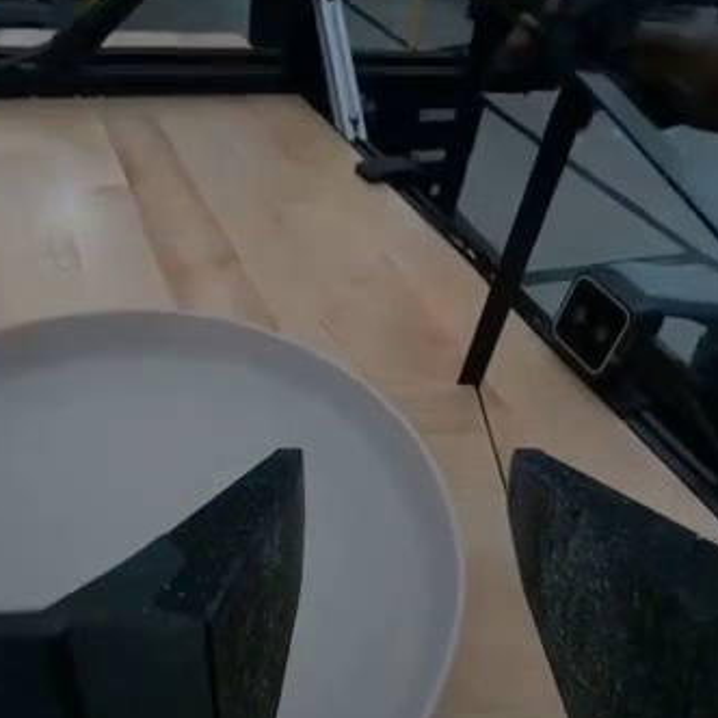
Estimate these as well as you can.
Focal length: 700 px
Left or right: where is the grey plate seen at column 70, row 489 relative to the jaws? Left
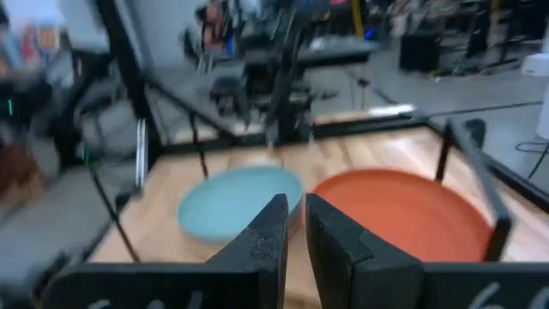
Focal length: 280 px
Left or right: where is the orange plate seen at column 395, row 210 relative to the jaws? Right
